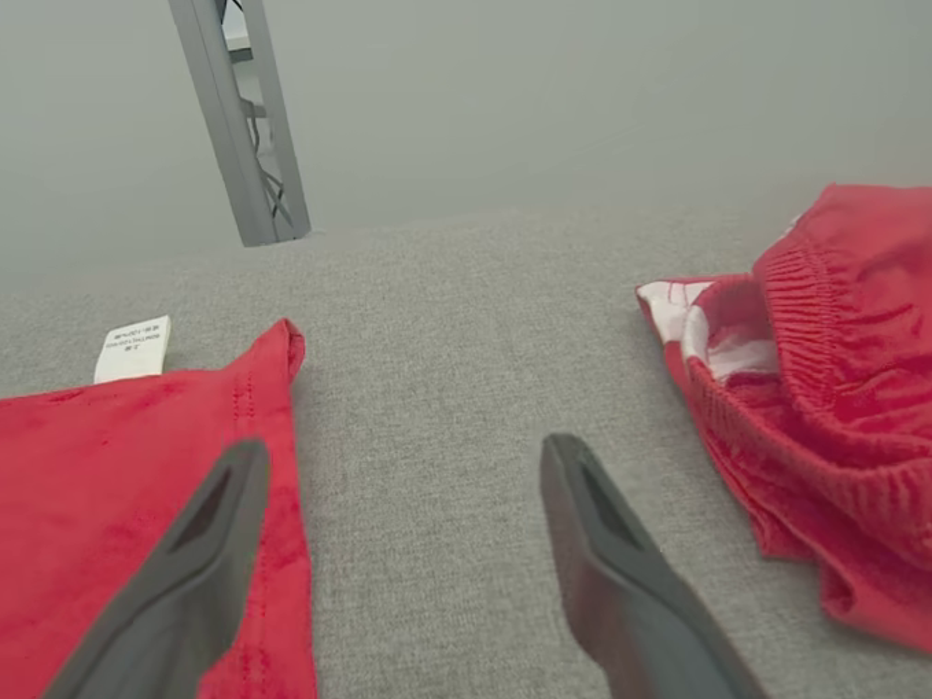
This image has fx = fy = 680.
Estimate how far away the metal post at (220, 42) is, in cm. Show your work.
Physical span ≈ 7.6 cm
Endpoints: (183, 51), (270, 31)
Span in pixels = √((270 - 183)² + (51 - 31)²) = 89 px
Depth = focal length × physical span / span in pixels = 680 × 7.6 / 89 = 58.1 cm
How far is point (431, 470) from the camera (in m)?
0.21
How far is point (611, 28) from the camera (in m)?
0.59
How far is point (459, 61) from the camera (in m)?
0.60
